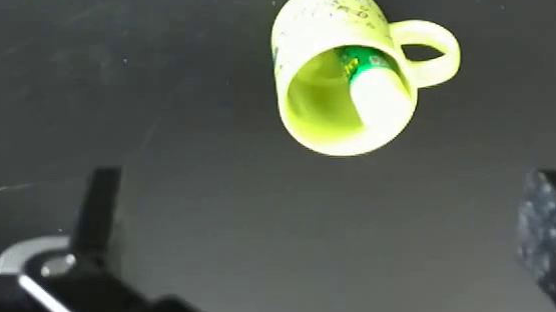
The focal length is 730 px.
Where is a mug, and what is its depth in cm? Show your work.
Location: (326, 15)
Edge pixels: (318, 152), (381, 11)
Span in the image = sqrt((381 - 318)**2 + (152 - 11)**2) = 154 px
Physical span ~ 10.3 cm
Distance from the camera = focal length * physical span / span in the image = 730 * 10.3 / 154 = 48.8 cm
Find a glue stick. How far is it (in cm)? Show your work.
Location: (383, 96)
Edge pixels: (349, 91), (400, 76)
Span in the image = sqrt((400 - 349)**2 + (91 - 76)**2) = 53 px
Physical span ~ 3.2 cm
Distance from the camera = focal length * physical span / span in the image = 730 * 3.2 / 53 = 44.1 cm
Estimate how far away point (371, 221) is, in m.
0.64
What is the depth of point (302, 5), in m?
0.51
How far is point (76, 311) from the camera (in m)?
0.10
